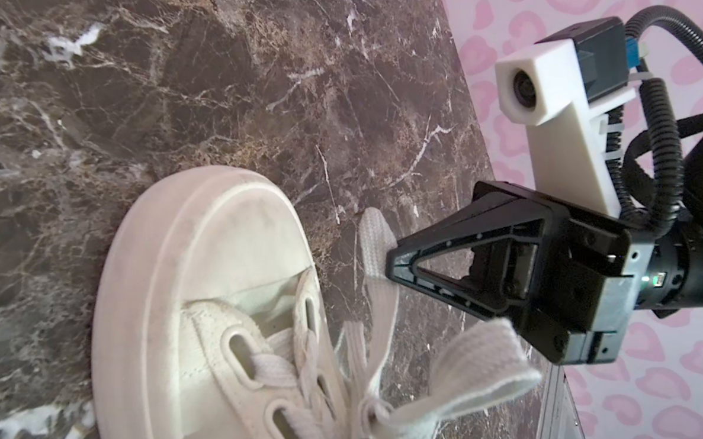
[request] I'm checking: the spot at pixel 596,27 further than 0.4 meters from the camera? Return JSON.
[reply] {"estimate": false}
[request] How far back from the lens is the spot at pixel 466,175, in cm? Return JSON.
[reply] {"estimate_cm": 54.2}
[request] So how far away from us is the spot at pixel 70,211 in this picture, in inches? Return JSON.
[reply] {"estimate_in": 5.8}
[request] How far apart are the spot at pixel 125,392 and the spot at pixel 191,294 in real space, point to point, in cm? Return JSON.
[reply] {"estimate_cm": 3.9}
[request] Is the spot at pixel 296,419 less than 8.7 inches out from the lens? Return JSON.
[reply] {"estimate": true}
